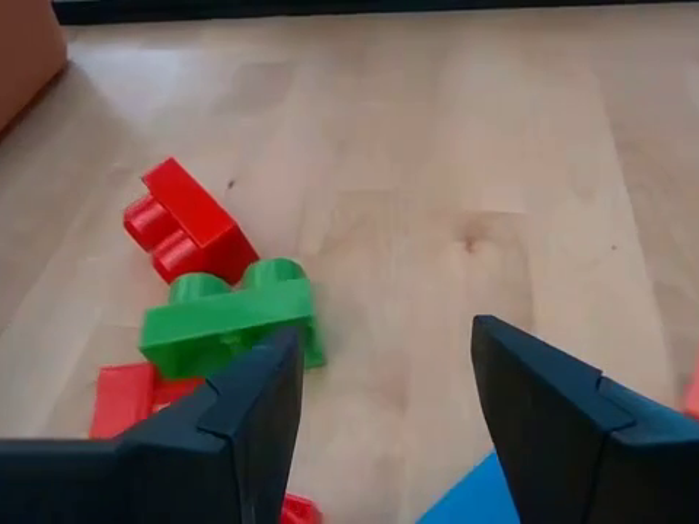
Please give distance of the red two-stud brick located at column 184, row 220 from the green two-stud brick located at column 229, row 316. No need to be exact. ~0.06m
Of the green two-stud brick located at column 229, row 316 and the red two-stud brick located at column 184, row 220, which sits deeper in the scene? The farther one is the red two-stud brick.
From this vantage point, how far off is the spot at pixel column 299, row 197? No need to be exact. It's 0.25m away.
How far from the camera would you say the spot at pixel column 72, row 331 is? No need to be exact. Depth: 0.21m.
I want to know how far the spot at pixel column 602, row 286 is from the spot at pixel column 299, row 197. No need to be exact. approx 0.15m
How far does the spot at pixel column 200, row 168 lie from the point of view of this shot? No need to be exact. That's 0.27m.
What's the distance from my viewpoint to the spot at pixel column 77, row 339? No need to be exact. The camera is 0.20m from the spot at pixel column 77, row 339.
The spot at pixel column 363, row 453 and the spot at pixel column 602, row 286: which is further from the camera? Looks like the spot at pixel column 602, row 286.
